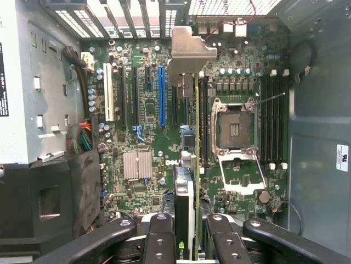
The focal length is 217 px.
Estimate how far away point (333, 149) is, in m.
0.262
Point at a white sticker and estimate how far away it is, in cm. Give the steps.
Position in the image: (341, 158)
Endpoints: (341, 170), (342, 144)
Size in pixels = √((342 - 341)² + (170 - 144)²) = 26 px
Physical size ≈ 3.0 cm
Depth = focal length · physical size / size in pixels = 217 · 3.0 / 26 = 25.0 cm
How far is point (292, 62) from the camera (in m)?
0.339
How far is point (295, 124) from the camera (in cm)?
34.0
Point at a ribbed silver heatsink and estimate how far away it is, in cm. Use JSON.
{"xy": [137, 165], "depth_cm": 34.4}
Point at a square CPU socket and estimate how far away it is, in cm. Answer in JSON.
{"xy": [234, 128], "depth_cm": 35.0}
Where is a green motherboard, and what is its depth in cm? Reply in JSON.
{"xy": [142, 109], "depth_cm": 34.2}
